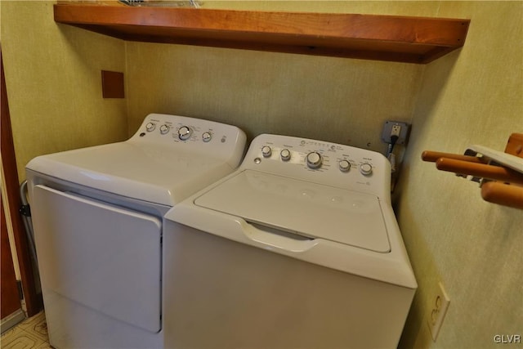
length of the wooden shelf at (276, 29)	1.60 m.
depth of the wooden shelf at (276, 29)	1.26 m.
